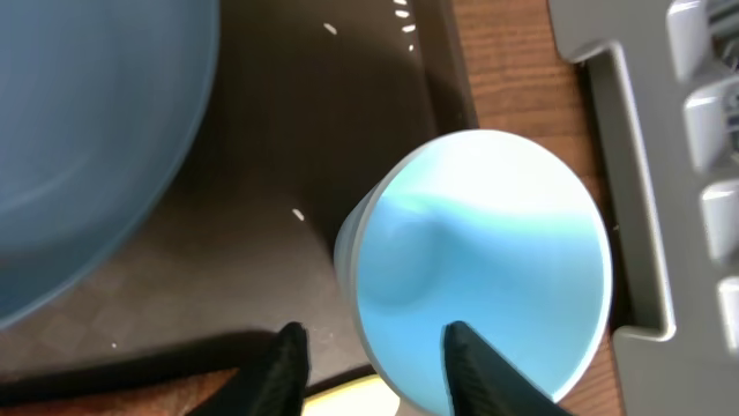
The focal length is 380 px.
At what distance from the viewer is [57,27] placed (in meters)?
0.144

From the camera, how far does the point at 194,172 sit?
0.154 m

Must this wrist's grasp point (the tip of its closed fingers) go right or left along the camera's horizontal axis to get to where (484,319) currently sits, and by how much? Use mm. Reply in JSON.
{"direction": "right", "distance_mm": 39}

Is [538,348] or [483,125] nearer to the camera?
[538,348]

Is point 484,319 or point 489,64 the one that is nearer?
point 484,319

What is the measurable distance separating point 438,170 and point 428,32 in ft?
0.309

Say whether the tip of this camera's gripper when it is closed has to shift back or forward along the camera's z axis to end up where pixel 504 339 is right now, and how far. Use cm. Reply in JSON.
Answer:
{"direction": "forward", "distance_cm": 2.2}

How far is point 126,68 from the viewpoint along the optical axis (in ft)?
0.490

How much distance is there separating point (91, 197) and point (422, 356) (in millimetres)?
137

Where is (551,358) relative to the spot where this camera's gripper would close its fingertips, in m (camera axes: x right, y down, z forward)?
(0.051, 0.008, 0.010)

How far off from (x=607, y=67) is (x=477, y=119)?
7.3 centimetres

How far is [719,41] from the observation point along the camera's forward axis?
5.98 inches

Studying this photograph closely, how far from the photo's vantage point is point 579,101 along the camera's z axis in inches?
8.40

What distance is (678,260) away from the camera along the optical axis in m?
0.172

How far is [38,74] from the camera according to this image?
14.1cm

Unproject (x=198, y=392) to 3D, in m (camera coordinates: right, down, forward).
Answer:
(-0.062, 0.065, 0.132)

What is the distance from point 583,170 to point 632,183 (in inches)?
1.05

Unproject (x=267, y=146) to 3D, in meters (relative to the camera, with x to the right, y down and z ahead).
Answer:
(-0.046, -0.027, 0.163)

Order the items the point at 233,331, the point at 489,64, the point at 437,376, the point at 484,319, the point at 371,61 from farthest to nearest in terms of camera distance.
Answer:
the point at 489,64, the point at 371,61, the point at 233,331, the point at 484,319, the point at 437,376

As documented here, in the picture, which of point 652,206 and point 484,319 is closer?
point 484,319

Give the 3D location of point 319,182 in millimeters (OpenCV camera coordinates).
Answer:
(-24, -12, 168)

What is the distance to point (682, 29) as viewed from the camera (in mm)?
157

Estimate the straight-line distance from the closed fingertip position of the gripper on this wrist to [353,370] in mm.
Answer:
82

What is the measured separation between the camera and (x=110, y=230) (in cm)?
11.4

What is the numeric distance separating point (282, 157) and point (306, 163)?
0.011 m

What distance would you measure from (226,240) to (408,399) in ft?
0.338

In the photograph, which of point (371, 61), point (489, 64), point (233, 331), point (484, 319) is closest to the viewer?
point (484, 319)
